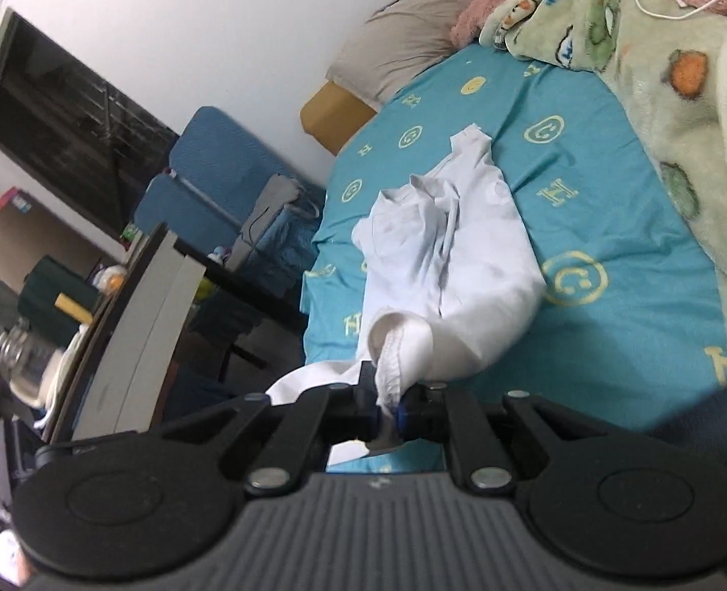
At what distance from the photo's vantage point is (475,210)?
0.50 meters

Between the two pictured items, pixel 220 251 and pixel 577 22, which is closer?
pixel 577 22

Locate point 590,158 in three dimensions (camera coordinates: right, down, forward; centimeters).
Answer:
(31.0, -18.5, 42.9)

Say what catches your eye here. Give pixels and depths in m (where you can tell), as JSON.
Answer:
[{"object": "teal bed sheet", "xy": [595, 176], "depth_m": 0.411}, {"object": "desk", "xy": [136, 309], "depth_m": 0.800}, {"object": "white cable", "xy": [683, 17]}]

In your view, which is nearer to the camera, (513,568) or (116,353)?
(513,568)

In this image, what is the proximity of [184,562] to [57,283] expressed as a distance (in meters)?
1.19

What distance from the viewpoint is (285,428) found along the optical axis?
75mm

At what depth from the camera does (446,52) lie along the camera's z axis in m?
0.99

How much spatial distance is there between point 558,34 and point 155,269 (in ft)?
3.51

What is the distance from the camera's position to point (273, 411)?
8.7 cm

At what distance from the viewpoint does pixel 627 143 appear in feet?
1.24

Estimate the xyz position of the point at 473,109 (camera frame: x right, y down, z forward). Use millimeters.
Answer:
(230, -393, 715)

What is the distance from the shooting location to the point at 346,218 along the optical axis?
85.7 cm

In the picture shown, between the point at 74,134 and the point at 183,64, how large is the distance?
2.715 feet

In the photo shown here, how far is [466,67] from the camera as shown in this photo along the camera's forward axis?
0.87 m

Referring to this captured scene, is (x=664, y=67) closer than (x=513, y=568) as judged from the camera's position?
No

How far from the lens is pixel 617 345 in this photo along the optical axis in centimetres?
28.6

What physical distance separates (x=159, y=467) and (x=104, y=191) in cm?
221.6
